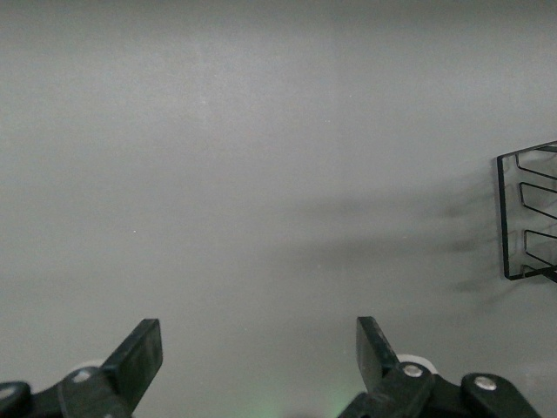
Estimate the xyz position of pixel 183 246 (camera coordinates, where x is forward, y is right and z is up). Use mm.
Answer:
(592, -172, -58)

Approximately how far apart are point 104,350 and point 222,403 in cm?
25.4

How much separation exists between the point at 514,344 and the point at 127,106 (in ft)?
2.689

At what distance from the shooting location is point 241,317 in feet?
2.055

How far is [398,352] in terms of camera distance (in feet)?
2.119

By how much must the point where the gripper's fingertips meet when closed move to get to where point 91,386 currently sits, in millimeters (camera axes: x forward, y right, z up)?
(-62, -48, 9)

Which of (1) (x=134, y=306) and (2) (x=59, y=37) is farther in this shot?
(1) (x=134, y=306)

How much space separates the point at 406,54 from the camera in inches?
20.38

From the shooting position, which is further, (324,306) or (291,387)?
(291,387)

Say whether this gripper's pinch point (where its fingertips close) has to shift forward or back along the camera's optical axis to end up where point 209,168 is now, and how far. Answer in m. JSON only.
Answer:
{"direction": "forward", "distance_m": 0.395}

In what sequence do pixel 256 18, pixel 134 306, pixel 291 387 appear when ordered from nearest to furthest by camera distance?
pixel 256 18 < pixel 134 306 < pixel 291 387

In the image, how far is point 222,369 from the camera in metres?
0.654

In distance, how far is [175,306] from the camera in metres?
0.620

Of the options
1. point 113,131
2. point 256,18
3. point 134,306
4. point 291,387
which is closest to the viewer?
point 256,18

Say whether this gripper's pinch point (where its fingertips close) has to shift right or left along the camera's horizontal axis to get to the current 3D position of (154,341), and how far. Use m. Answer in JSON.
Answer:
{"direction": "left", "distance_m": 0.045}

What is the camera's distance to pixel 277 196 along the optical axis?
0.571 metres

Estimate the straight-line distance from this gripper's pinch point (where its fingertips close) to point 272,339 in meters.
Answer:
0.506

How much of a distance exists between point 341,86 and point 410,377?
49.7 centimetres

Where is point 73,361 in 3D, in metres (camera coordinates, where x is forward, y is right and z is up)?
(0.648, -0.403, -0.289)

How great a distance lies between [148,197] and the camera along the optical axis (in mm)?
571

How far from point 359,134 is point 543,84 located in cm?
29.9

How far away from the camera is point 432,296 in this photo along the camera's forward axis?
0.618 m

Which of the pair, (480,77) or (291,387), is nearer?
(480,77)

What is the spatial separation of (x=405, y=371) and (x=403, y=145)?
50.1 centimetres

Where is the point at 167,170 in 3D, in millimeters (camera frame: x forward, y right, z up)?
(559, -189, 71)

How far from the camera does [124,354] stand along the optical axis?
4.73 inches

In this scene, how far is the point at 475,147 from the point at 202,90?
45.4 centimetres
